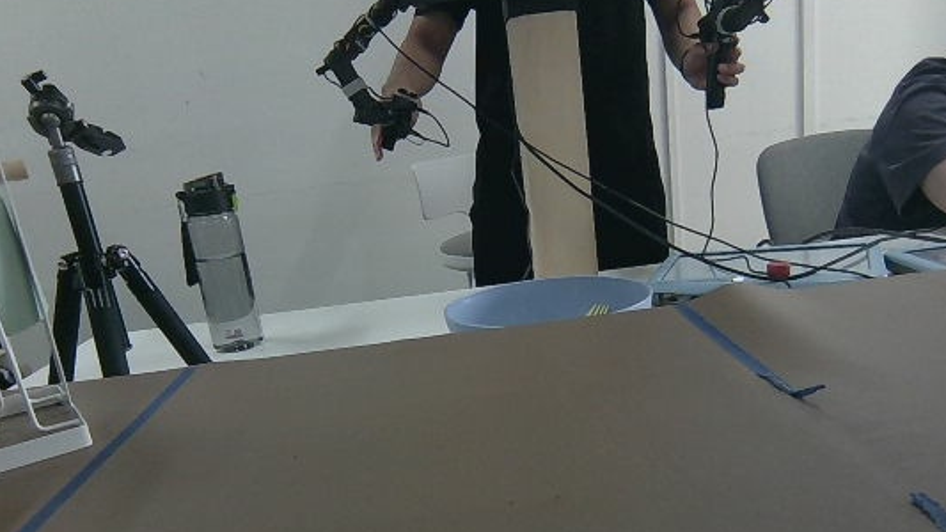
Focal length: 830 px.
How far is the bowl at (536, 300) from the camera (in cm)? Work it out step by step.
True size ≈ 19.6 cm
Edges: (447, 313), (651, 286)
Size in pixels = sqrt((651 - 447)^2 + (313 - 286)^2) = 206 px
Distance = focal length * true size / size in pixels = 830 * 19.6 / 206 = 79.0 cm
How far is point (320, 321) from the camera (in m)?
1.244
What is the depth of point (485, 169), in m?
1.389
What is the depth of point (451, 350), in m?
0.631
